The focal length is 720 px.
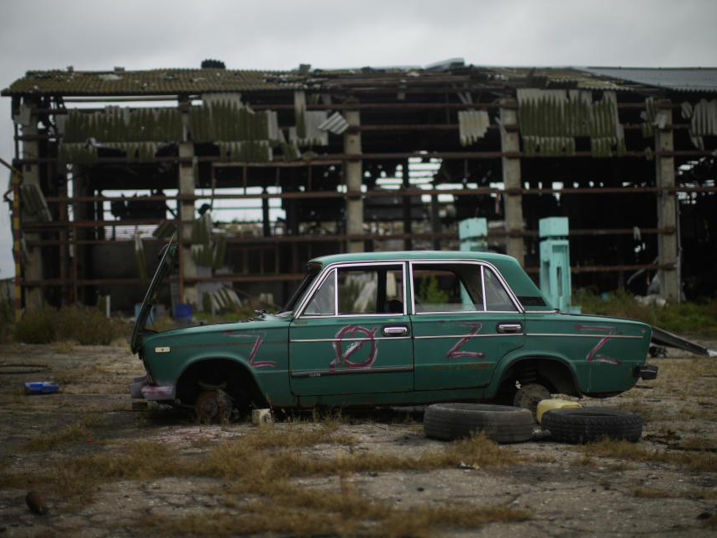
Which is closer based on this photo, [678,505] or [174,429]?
[678,505]

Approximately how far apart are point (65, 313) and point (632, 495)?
1461 centimetres

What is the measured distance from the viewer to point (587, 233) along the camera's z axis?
75.2 ft

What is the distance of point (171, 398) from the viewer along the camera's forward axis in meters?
6.32

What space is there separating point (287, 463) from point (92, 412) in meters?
3.52

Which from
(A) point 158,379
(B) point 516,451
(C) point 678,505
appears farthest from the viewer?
(A) point 158,379

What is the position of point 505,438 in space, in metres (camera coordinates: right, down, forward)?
(1.15, 1.32, 5.63)

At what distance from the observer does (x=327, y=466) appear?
15.9ft

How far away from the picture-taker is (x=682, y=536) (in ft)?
11.8

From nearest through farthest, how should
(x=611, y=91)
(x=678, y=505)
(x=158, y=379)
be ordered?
(x=678, y=505), (x=158, y=379), (x=611, y=91)

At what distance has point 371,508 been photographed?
12.9 ft

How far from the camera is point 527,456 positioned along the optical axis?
523cm

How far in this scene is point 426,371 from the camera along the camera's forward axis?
6.32 metres

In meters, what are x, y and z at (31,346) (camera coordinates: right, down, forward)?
(-6.68, 1.59, 14.87)

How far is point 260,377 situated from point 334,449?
45.0 inches

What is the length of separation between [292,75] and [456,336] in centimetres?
1851

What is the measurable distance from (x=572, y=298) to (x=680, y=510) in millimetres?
16544

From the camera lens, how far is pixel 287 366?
20.5ft

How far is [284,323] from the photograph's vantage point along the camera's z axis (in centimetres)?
636

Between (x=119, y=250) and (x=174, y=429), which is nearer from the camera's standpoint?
(x=174, y=429)

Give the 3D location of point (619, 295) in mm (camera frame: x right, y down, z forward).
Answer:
(7160, 725, 19718)

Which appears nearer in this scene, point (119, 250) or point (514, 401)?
point (514, 401)

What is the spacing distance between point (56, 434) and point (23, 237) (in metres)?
17.3
